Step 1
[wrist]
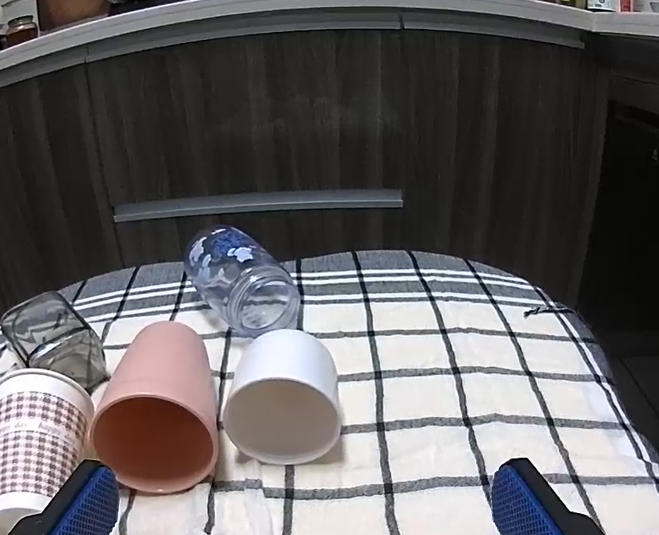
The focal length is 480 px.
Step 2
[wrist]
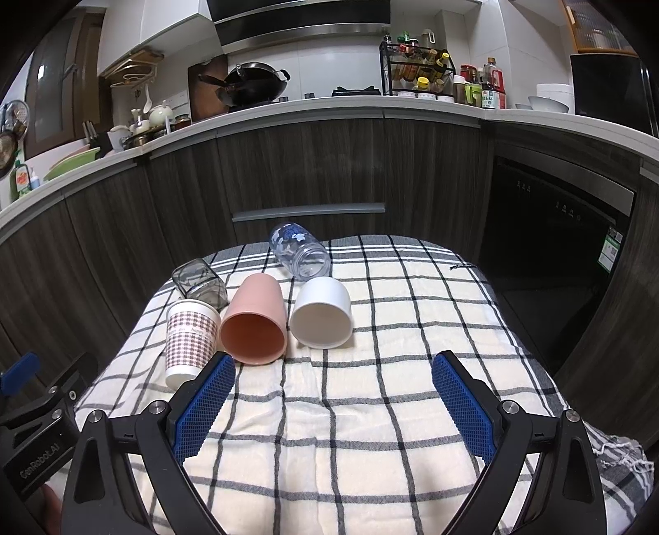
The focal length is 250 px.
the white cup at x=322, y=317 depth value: 26.1 centimetres
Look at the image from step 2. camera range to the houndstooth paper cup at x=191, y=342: 22.6 centimetres
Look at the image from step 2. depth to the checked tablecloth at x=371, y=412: 21.2 centimetres
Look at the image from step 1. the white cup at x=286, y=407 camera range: 25.6 centimetres
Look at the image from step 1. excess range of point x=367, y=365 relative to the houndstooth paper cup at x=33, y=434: 14.3 centimetres
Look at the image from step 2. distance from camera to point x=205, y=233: 95.6 centimetres
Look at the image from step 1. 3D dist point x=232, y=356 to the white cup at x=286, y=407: 12.9 centimetres
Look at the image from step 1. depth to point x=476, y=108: 82.9 centimetres
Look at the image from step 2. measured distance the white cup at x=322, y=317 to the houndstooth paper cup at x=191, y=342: 14.1 centimetres
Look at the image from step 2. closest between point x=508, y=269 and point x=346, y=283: Point x=346, y=283
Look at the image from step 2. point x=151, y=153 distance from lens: 74.1 centimetres
